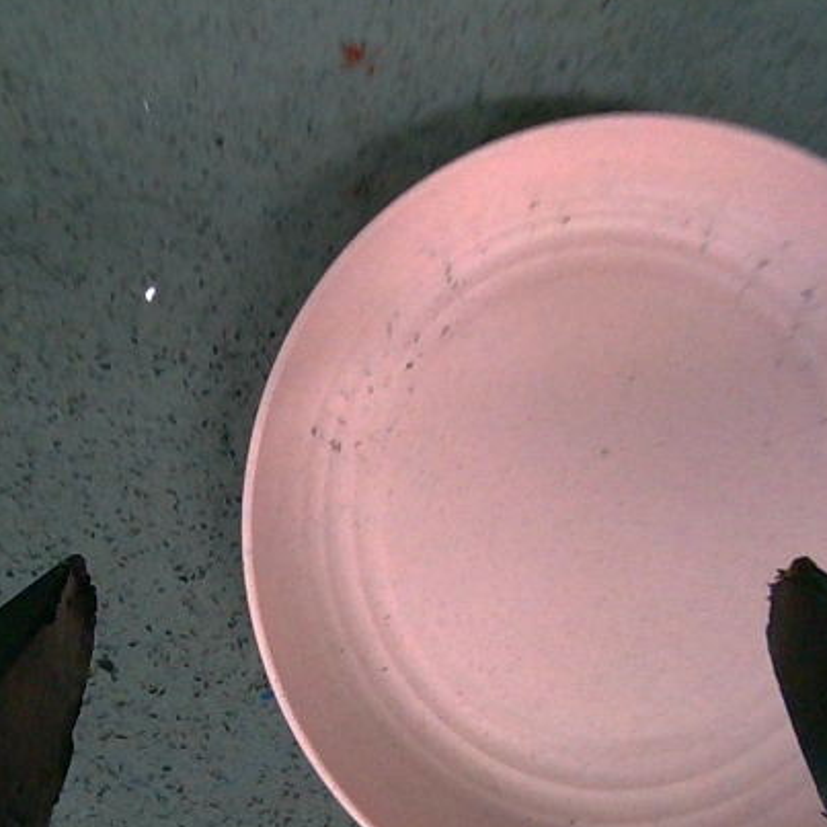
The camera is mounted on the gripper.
how far in front of the tool tip is the pink plate at x=624, y=507, along the approach
Measure in m. A rough figure will do.

0.12 metres

Which way is the pink plate at x=624, y=507 from the gripper, left or right?

right

